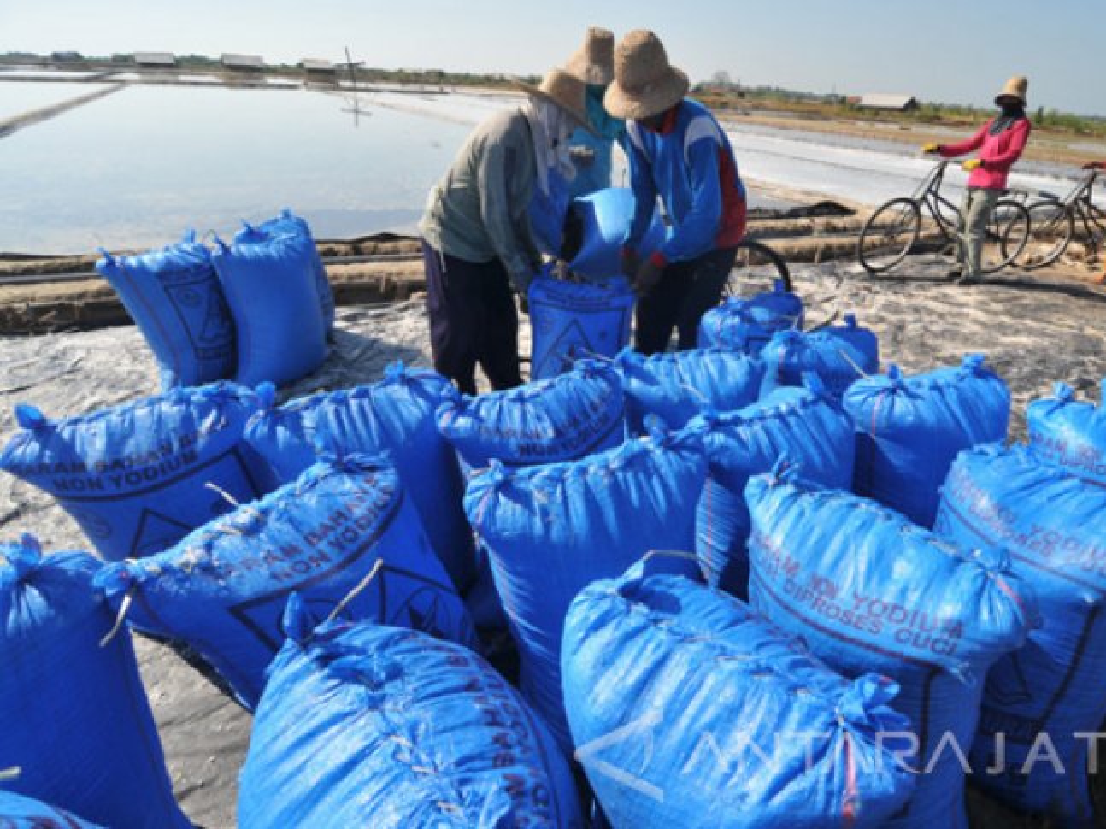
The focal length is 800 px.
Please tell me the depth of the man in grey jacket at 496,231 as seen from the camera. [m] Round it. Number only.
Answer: 3.4
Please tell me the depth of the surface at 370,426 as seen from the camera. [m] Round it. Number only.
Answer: 2.5
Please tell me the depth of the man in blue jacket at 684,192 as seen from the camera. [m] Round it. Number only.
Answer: 3.6
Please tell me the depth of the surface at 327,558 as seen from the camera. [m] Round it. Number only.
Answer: 2.0
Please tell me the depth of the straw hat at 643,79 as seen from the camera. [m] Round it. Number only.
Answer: 3.3
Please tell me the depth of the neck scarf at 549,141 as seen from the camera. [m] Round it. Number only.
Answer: 3.4
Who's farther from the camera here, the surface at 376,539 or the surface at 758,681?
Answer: surface at 376,539
